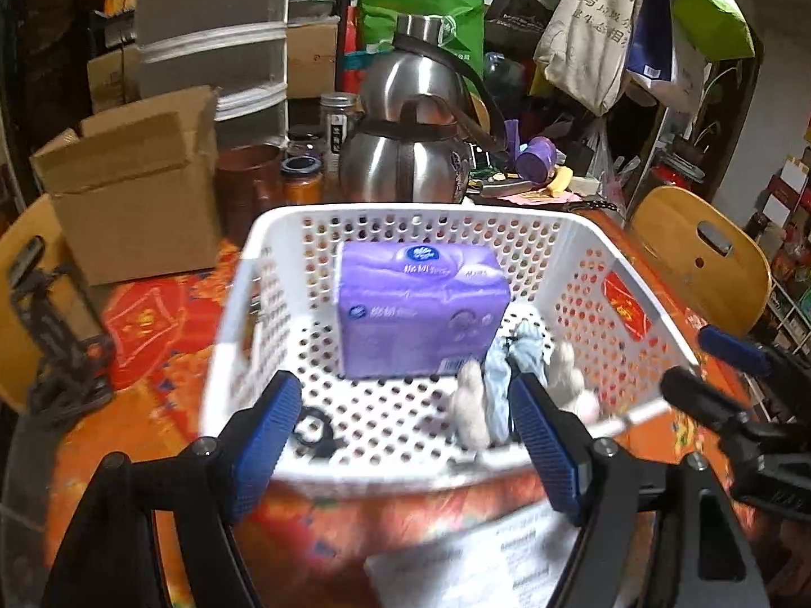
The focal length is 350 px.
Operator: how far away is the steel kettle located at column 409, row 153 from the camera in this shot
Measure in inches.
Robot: I'd estimate 14.0 inches.
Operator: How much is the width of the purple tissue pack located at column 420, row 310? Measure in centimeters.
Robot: 11.6 centimeters
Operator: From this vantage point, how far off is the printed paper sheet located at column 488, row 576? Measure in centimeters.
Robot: The camera is 13.9 centimeters from the printed paper sheet located at column 488, row 576.
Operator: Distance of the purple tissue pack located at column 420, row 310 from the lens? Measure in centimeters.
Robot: Depth: 22.7 centimeters.
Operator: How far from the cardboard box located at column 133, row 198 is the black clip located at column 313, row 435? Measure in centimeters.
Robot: 30.0 centimeters
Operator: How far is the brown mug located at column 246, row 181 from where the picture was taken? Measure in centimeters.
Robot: 35.1 centimeters.
